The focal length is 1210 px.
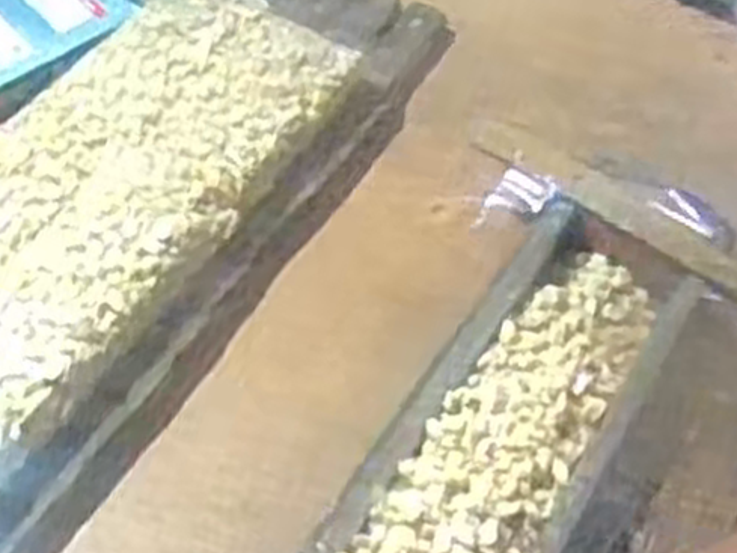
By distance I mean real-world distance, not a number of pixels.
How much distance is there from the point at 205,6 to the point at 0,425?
289mm

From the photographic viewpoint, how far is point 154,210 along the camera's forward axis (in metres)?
0.606

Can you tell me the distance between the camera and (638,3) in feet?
2.795

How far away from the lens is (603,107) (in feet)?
2.473

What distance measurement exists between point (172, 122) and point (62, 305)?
132 mm

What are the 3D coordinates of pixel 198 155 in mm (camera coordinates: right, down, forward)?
(-90, -64, 635)

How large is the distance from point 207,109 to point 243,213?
6.5cm

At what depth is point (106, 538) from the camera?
0.569 metres

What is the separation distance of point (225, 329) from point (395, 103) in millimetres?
182

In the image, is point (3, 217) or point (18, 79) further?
point (18, 79)

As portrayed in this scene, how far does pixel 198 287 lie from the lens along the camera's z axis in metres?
0.619

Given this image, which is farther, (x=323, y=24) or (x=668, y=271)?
(x=323, y=24)

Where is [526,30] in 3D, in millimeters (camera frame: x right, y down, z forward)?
(104, -162, 796)

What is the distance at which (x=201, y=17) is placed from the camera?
27.36 inches

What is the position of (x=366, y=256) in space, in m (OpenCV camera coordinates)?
(-0.001, -0.011, 0.684)

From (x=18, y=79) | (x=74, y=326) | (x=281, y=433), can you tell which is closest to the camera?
(x=74, y=326)

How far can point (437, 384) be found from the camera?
1.887 feet

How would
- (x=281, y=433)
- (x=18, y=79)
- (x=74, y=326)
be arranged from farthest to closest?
(x=18, y=79) > (x=281, y=433) > (x=74, y=326)

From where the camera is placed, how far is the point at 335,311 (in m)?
0.664

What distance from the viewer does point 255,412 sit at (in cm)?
62.1

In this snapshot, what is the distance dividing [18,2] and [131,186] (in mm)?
199

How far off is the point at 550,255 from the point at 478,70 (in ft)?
0.570
